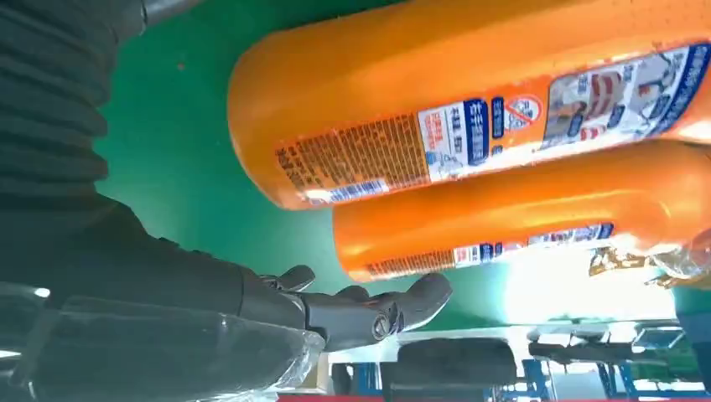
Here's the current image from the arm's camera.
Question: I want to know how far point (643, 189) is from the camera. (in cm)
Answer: 18.6 cm

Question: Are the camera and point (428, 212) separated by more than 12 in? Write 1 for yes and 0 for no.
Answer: 0

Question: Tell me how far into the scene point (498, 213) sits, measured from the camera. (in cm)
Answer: 20.3 cm

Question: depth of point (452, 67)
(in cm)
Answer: 12.7 cm

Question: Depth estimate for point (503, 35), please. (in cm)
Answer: 12.2 cm

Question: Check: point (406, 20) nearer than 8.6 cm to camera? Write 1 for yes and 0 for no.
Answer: 0

